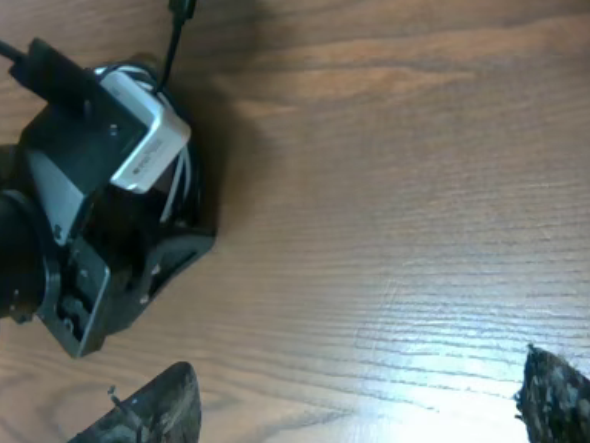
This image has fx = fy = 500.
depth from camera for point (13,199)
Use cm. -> The depth is 24 centimeters.
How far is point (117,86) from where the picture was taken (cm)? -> Close to 23 centimeters.
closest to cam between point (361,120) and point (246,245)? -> Pretty sure it's point (361,120).
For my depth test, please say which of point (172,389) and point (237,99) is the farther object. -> Point (237,99) is the farther one.
